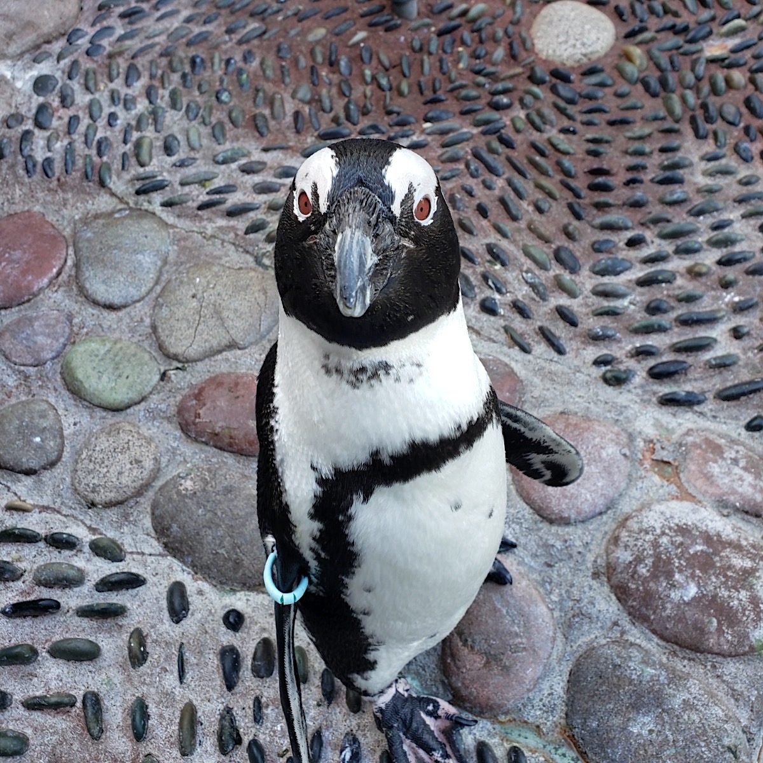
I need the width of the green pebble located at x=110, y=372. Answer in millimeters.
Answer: About 74 millimeters.
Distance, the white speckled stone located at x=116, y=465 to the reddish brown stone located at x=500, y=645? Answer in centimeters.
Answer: Roughly 43.2 centimeters in a straight line.
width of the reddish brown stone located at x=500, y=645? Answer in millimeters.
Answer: Approximately 89 millimeters.
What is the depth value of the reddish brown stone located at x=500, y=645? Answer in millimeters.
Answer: 1338 millimeters from the camera.
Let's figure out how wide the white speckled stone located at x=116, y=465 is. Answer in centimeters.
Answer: Something like 9.2 centimeters.
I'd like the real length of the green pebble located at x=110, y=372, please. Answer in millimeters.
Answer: Somewhere around 104 millimeters.
